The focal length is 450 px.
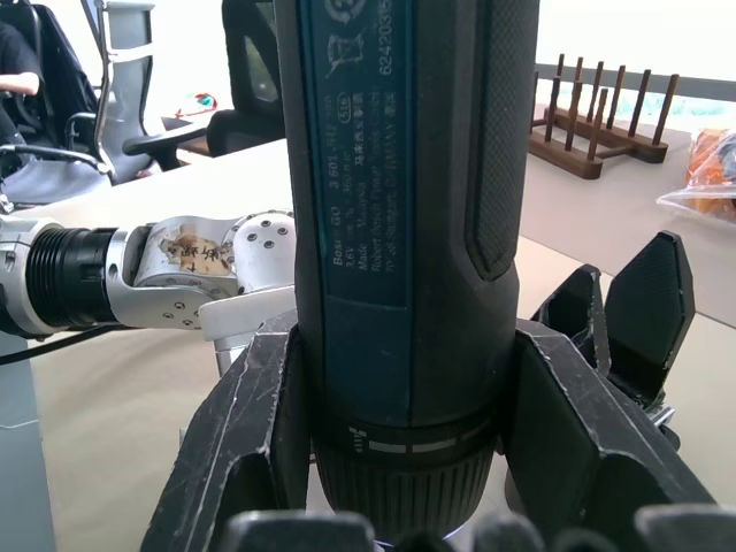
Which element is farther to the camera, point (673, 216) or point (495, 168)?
point (673, 216)

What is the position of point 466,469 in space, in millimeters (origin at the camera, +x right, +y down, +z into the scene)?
(18, 35, 79)

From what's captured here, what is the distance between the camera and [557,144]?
23.59 inches

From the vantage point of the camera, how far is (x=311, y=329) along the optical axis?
7.3 cm

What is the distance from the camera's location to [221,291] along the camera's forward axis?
262 mm

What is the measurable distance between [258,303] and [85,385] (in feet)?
0.614

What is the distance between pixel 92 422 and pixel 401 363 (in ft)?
0.929

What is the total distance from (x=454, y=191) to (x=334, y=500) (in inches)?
2.69

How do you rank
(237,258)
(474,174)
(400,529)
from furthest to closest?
(237,258), (400,529), (474,174)

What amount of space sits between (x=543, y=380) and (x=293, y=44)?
0.197 feet

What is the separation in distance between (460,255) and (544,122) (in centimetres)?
71.3

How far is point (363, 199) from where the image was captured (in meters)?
0.061

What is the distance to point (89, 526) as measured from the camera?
0.220 m

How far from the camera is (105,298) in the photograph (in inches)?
9.83

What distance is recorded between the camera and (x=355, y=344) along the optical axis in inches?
2.72

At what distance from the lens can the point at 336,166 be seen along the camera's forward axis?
0.062m

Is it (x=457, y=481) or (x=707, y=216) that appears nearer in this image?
(x=457, y=481)

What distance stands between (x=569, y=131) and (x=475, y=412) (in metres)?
0.632

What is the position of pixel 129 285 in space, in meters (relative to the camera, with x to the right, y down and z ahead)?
(-0.131, 0.008, 0.248)

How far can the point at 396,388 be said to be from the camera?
70 mm

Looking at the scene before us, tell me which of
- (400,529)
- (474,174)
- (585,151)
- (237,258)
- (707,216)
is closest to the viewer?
(474,174)

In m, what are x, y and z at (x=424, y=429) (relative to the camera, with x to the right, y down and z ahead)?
(0.009, 0.026, 0.073)
